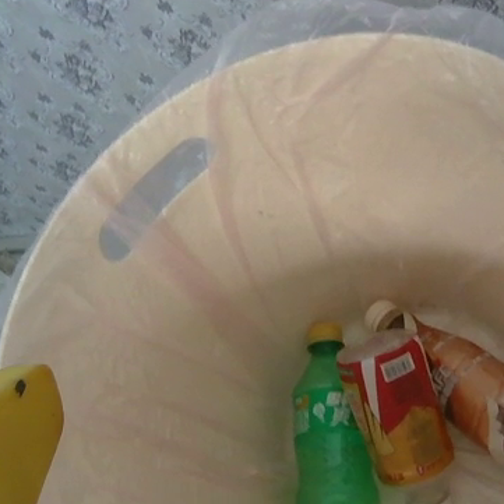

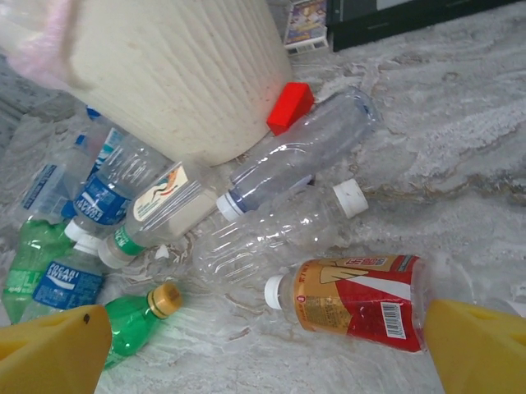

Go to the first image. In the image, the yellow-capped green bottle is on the right.
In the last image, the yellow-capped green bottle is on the left.
